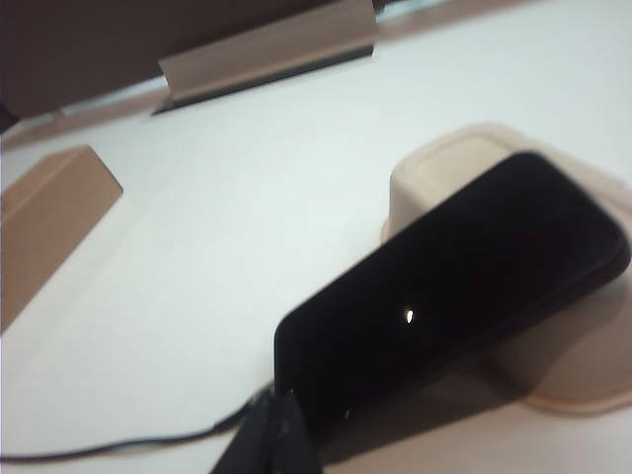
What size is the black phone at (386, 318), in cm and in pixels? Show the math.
Real size ≈ 16.3 cm
Opposite edges: (275, 383), (592, 199)
Size in pixels = sqrt((592 - 275)^2 + (383 - 199)^2) = 367 px
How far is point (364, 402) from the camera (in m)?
0.186
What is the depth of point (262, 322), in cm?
29.5
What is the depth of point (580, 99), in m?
0.366
